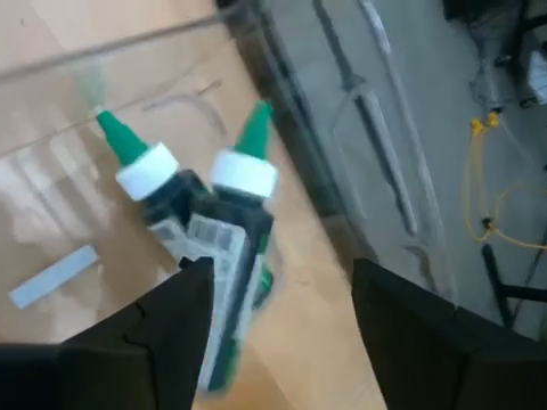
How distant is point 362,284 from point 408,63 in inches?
88.26

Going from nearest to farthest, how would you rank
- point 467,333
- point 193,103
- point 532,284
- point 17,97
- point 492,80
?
point 467,333 → point 17,97 → point 193,103 → point 492,80 → point 532,284

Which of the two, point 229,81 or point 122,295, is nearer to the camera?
point 122,295

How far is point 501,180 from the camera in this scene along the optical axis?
9.529ft

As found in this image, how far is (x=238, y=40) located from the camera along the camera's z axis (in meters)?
0.23

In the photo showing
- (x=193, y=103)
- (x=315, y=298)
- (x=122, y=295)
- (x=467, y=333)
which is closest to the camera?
(x=467, y=333)

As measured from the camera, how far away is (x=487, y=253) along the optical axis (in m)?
2.72

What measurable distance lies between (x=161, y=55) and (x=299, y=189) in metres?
0.13

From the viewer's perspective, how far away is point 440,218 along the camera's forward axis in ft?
7.51

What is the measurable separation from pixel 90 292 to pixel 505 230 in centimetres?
332.1

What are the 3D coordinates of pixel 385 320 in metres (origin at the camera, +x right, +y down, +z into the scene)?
(0.025, 0.026, 0.085)

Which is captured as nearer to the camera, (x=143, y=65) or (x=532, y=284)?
(x=143, y=65)

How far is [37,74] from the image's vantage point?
0.16m

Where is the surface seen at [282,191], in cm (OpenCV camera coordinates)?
(0.5, -0.9, 25.8)

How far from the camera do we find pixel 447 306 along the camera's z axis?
7.6cm

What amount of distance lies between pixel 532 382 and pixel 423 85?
2.38 metres

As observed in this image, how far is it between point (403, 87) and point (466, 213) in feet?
3.33

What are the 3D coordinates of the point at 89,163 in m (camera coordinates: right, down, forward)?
(-0.092, -0.021, 0.177)

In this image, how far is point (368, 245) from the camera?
0.31 metres

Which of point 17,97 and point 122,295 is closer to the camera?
point 17,97

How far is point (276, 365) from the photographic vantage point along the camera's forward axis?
0.825ft

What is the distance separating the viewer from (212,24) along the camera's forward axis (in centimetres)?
22.4

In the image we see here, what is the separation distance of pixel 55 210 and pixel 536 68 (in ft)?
11.93
